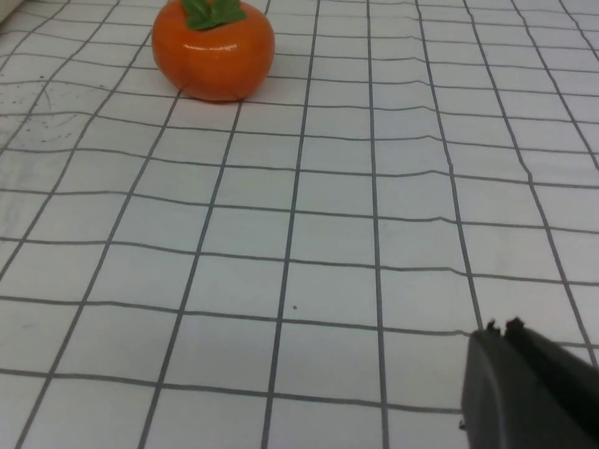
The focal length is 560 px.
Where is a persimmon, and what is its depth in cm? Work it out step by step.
Position in the image: (211, 33)
Edge pixels: (153, 50), (274, 50)
Span in pixels = 274 − 153 = 121 px
True span ≈ 8.3 cm
Depth = focal length × true span / span in pixels = 560 × 8.3 / 121 = 38.4 cm
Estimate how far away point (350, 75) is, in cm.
44.5
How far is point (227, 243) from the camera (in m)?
0.309
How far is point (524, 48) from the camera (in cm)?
47.8
